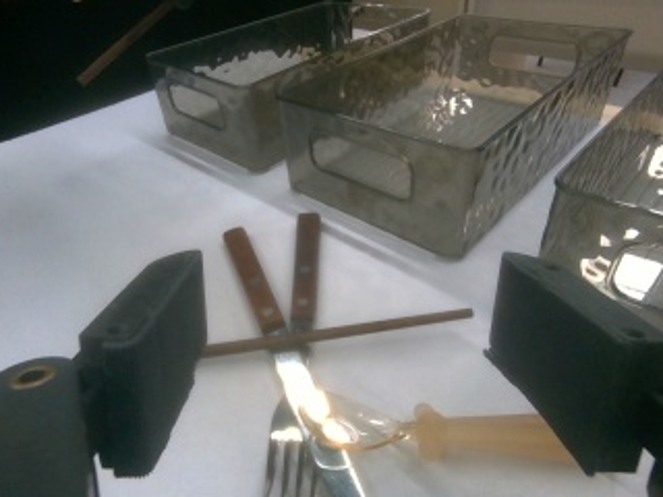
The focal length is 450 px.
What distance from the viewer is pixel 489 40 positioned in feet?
1.477

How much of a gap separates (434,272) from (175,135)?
0.313 m

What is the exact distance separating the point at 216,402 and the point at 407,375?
0.093 m

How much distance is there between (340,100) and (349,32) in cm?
24.5

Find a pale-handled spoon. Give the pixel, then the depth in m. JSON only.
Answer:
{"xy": [479, 435], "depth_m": 0.183}

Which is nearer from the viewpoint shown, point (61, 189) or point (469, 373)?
point (469, 373)

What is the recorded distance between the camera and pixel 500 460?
187mm

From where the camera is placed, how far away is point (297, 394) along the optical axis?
214 millimetres

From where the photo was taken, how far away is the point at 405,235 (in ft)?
0.974

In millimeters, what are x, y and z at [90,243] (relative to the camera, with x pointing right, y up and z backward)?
(-177, 4, -320)

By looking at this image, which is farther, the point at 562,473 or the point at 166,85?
the point at 166,85

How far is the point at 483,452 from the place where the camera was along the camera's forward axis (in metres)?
0.190

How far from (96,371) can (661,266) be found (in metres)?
0.217

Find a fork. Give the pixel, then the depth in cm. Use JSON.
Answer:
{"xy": [303, 272], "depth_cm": 26.9}

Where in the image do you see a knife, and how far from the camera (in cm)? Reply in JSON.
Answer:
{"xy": [257, 284], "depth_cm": 26.1}

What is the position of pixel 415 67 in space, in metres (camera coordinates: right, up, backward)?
(0.080, 0.173, -0.434)

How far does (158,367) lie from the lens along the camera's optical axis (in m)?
0.072

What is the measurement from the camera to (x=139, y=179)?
1.282 feet

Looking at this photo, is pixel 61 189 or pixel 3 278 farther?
pixel 61 189

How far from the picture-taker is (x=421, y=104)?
1.525 feet
